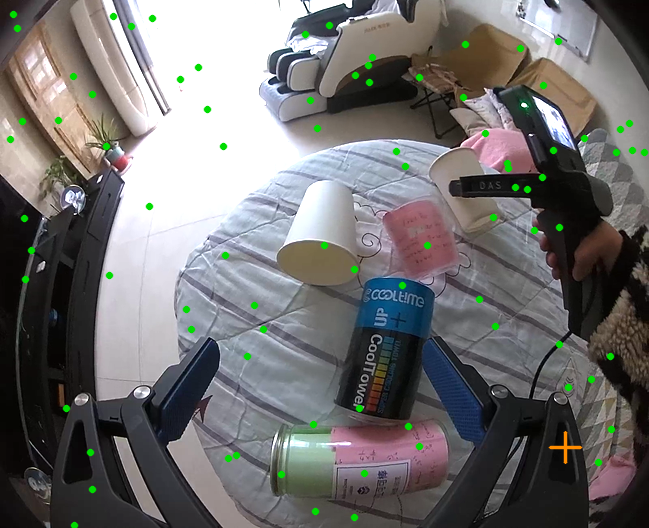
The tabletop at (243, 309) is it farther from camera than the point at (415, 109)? Nope.
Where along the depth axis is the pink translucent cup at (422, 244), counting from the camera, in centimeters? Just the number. 21.2
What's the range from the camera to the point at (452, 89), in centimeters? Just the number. 100.2
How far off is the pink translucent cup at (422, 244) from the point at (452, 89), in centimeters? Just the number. 143.5
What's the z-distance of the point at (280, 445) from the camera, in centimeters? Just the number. 14.4
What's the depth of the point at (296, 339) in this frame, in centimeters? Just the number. 22.8
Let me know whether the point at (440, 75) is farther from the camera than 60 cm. Yep.
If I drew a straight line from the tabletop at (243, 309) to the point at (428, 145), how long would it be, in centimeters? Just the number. 35.1
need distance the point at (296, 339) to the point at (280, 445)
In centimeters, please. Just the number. 10.3
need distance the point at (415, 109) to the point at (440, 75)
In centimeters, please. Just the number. 40.8
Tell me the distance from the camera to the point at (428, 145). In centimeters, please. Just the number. 33.1
